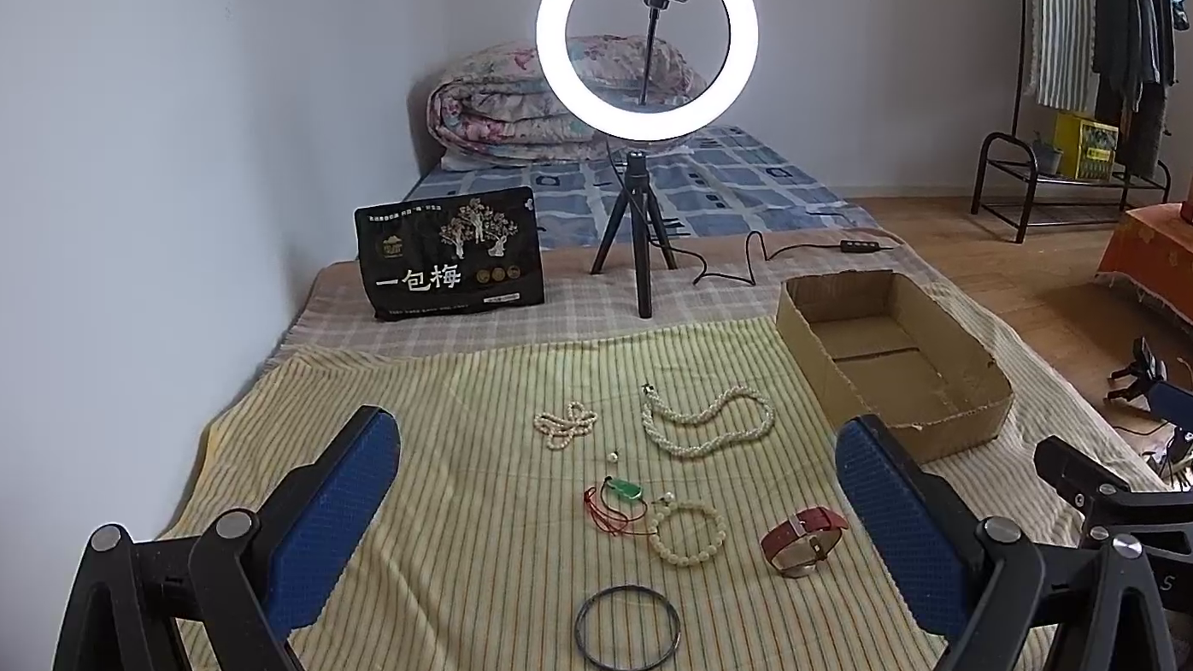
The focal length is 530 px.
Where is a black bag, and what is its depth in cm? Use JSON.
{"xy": [451, 255], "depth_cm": 63.9}
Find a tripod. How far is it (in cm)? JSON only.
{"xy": [637, 193], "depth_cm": 65.6}
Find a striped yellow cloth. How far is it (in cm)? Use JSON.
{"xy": [442, 652], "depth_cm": 26.4}
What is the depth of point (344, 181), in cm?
84.6
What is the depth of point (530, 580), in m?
0.32
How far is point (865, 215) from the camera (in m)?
0.98
